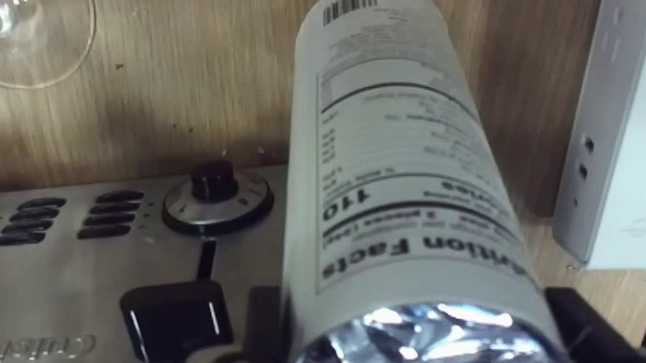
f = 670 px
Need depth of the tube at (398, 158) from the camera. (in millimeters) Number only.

170

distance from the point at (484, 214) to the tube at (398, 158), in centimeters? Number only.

2.6

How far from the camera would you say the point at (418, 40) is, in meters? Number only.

0.223

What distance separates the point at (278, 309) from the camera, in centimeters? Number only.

14.7

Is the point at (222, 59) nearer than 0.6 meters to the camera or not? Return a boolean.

True

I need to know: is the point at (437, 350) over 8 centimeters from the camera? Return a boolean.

True

